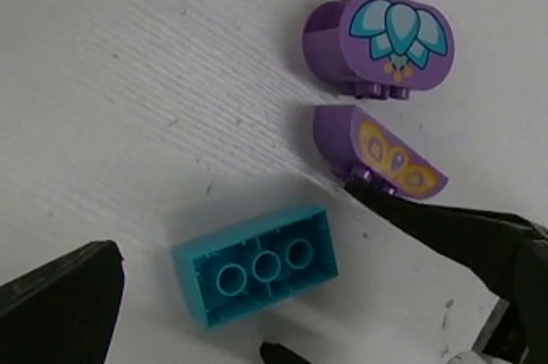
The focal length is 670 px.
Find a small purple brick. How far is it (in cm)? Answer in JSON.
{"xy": [359, 148], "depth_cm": 28.4}
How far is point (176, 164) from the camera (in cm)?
27.2
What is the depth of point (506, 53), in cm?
36.6
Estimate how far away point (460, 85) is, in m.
0.351
